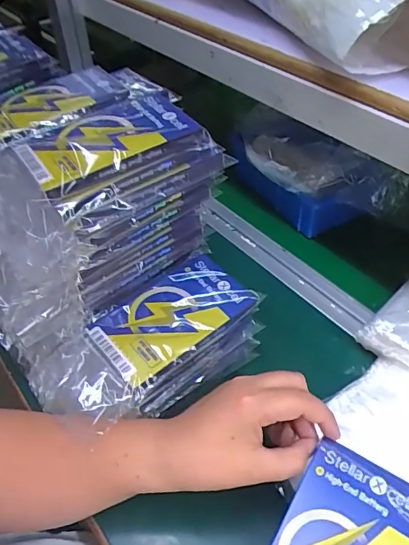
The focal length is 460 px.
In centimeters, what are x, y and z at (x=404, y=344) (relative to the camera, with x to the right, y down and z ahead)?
(18.7, 6.7, 42.9)

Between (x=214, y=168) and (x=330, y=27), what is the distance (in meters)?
0.146

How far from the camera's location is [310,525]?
12.27 inches

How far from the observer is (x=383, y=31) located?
356 millimetres

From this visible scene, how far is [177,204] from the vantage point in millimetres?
412

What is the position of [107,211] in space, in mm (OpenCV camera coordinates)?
(-74, -47, 354)

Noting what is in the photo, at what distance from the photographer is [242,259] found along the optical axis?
0.583 meters

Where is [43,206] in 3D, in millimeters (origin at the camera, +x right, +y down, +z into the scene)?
(-116, -48, 331)

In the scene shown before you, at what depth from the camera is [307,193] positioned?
1.836 ft

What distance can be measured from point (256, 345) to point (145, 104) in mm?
253

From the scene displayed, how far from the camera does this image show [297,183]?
21.81 inches

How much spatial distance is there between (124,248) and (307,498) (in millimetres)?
237

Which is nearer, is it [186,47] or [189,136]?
[189,136]

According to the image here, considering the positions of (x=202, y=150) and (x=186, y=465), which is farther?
(x=202, y=150)

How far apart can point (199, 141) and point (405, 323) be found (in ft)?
0.860

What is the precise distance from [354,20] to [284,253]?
29.9 centimetres

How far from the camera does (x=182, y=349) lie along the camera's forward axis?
0.386m

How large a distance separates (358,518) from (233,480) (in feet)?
0.285

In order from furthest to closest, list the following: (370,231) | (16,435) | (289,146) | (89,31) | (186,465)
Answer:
(89,31) → (370,231) → (289,146) → (16,435) → (186,465)

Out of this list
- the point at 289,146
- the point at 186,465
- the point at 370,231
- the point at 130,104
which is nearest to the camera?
the point at 186,465

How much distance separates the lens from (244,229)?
633 mm

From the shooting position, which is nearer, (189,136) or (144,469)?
(144,469)

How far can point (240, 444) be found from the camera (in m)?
0.323
